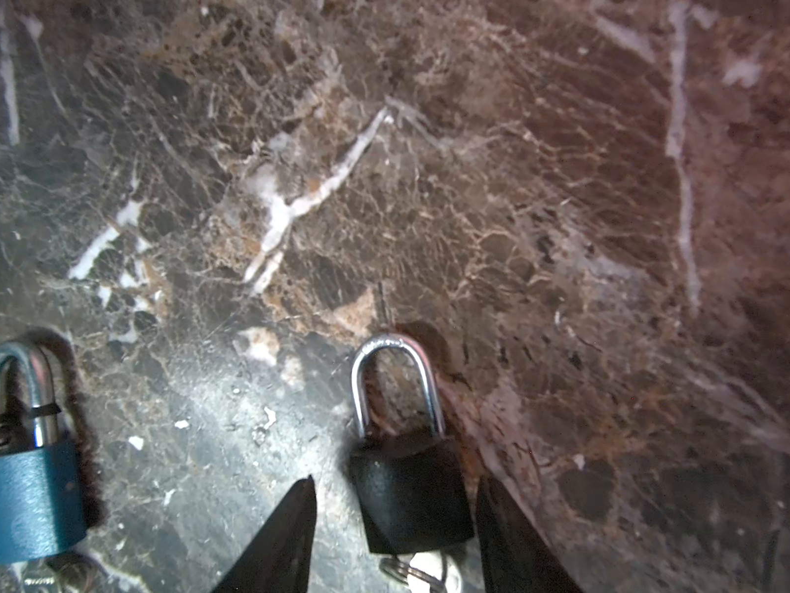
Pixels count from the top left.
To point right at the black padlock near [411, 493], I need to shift 0.006 m right and 0.002 m up.
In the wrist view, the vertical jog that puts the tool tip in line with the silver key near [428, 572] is 0.031 m down.
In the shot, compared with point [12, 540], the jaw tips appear higher.
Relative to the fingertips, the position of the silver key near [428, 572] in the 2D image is lower.
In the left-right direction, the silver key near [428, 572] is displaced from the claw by 0.012 m right.
